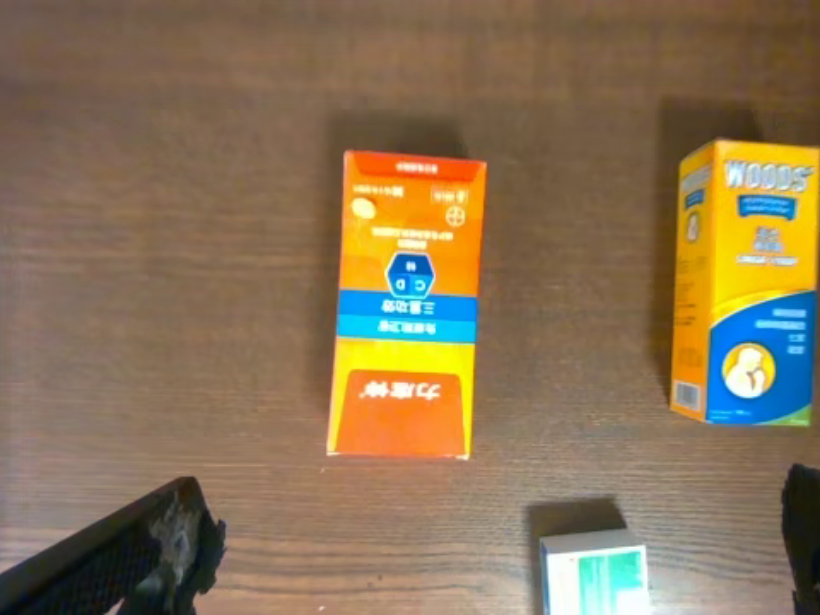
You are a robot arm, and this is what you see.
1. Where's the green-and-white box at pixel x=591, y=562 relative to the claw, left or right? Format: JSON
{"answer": "right"}
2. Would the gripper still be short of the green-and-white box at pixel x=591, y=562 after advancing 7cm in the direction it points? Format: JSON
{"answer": true}
